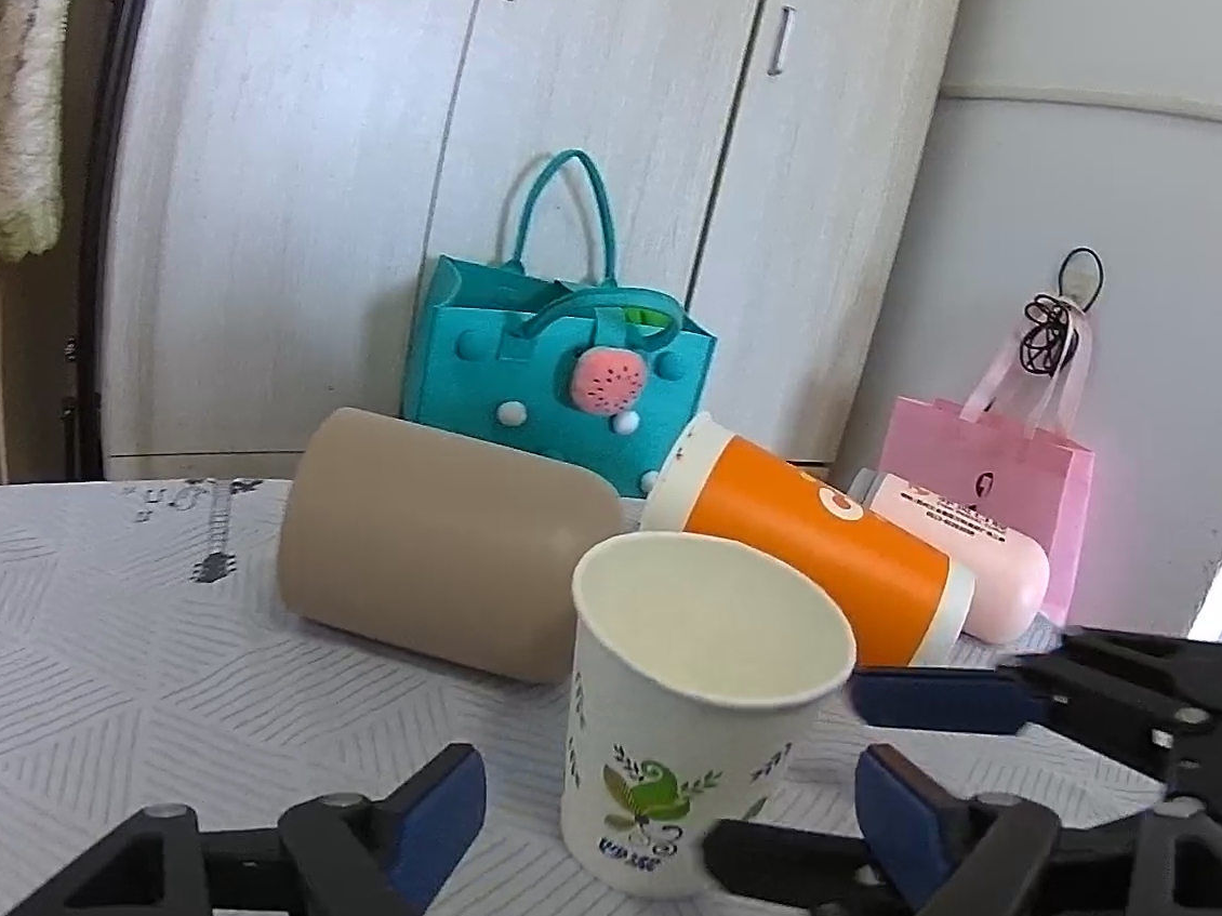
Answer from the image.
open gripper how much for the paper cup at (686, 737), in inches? 2.2in
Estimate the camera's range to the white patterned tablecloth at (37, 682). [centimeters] 19.5cm
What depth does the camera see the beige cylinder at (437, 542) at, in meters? 0.240m
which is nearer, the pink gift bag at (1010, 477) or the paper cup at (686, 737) The paper cup
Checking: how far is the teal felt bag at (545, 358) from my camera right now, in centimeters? 72.6cm
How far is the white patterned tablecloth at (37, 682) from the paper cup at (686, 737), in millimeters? 204mm
